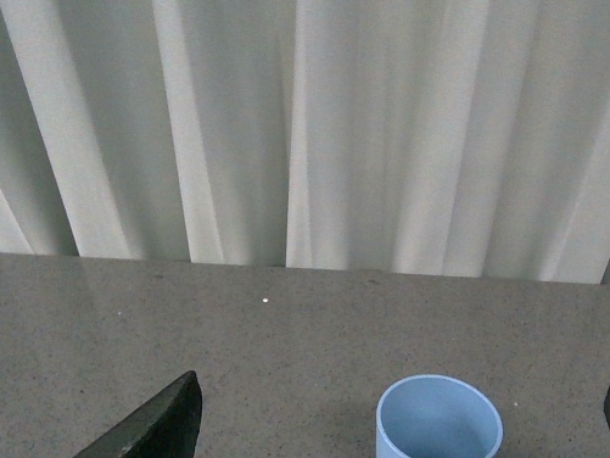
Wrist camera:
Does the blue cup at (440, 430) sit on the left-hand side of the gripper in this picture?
No.
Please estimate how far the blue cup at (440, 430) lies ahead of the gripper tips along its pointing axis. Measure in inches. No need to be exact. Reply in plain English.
Around 7 inches to go.
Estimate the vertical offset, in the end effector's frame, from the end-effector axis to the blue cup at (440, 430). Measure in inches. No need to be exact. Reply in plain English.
8 inches down.
